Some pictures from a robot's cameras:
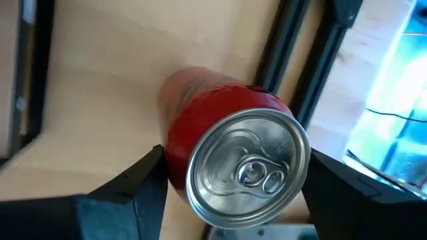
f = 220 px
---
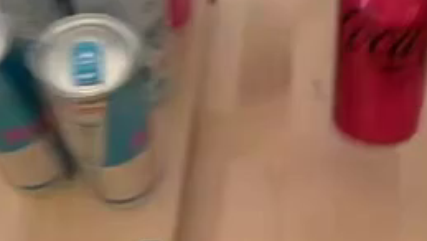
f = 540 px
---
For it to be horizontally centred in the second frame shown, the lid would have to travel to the right.
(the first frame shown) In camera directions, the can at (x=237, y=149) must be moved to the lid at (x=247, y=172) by 4mm to the right, 10mm down and 3mm forward.
